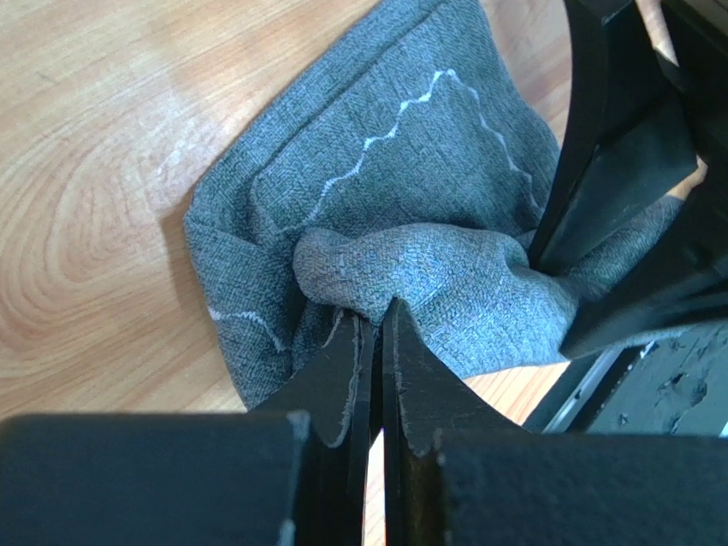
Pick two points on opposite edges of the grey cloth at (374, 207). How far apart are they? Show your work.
Actual size ≈ 11.2 cm
Endpoints: (276, 99), (518, 364)
Apparent size = √((518 − 276)² + (364 − 99)²) = 359 px
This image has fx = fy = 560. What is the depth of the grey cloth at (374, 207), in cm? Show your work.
Distance from the camera = focal length × actual size / apparent size = 560 × 11.2 / 359 = 17.5 cm
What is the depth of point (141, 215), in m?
0.148
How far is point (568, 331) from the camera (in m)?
0.190
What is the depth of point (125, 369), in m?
0.149
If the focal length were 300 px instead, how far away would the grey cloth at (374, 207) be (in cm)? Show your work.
Distance from the camera = focal length × actual size / apparent size = 300 × 11.2 / 359 = 9.4 cm
